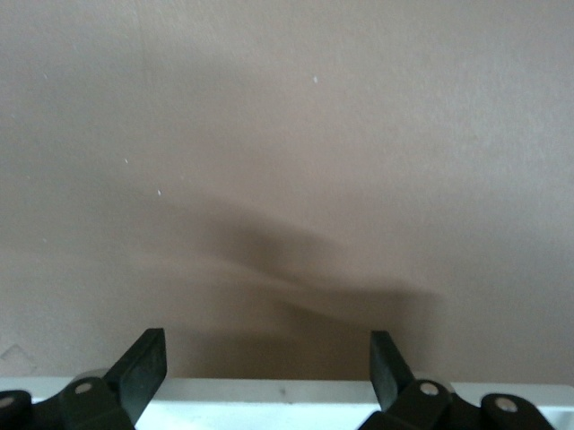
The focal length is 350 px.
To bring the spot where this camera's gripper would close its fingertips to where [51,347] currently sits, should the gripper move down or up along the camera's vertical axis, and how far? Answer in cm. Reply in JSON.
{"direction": "down", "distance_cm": 2.9}

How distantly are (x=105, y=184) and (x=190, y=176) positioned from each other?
0.170 ft

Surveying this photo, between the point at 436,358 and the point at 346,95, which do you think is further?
the point at 436,358

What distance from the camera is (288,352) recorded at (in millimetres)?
239

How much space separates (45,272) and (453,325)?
269mm

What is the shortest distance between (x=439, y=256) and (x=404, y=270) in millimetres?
22

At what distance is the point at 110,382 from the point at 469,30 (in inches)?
8.47

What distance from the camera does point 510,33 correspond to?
0.168 m

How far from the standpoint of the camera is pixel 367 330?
23.0 cm

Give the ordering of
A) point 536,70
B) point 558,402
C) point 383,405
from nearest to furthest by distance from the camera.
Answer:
point 383,405 < point 558,402 < point 536,70

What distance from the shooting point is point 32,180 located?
0.204 m

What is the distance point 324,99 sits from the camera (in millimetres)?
183

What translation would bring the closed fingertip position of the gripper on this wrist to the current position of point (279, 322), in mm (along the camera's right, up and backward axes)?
(3, -7, -67)

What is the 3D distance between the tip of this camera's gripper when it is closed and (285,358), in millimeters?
84

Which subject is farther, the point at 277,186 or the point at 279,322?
the point at 279,322

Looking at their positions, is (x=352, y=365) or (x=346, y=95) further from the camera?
(x=352, y=365)

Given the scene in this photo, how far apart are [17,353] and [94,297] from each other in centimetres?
8.0

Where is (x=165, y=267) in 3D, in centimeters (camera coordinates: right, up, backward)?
(-7.9, -3.1, -22.0)

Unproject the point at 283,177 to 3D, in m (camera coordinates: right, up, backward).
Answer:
(-0.003, 0.023, -0.198)

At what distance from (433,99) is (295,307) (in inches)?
5.79

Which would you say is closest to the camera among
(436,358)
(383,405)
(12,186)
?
(383,405)

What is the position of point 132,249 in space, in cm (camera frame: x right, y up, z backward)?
(-9.9, -1.9, -21.7)

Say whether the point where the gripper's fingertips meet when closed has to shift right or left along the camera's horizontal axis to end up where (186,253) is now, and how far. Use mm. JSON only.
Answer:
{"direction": "left", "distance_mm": 54}

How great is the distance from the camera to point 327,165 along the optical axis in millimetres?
194

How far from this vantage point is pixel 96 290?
22.8 centimetres

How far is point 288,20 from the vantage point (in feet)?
0.560

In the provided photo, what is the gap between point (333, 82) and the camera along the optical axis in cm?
18.0
